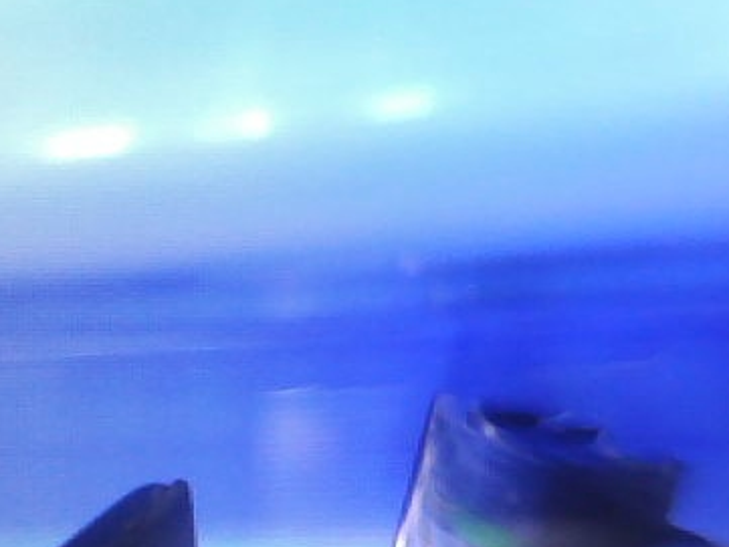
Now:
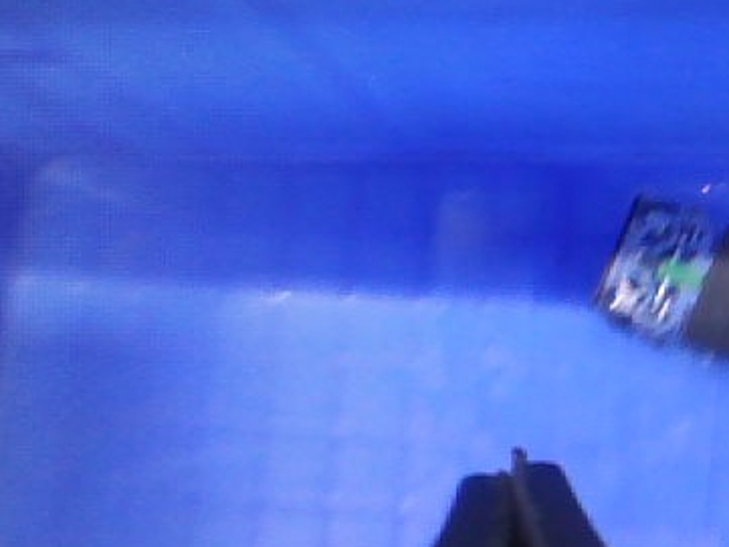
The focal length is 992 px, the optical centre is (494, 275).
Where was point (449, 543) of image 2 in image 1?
on the gripper
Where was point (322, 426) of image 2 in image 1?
out of view
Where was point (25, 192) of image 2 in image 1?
out of view
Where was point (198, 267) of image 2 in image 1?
out of view
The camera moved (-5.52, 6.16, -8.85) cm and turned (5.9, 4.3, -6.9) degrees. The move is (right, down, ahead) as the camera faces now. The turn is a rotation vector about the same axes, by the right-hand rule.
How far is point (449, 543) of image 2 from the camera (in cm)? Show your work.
Match in image 1: it moves with the camera, so can't triangulate
Depth by eye ~ 9.5 cm
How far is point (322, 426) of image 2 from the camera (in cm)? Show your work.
Match in image 1: out of view, so can't triangulate
Depth by eye ~ 29.5 cm
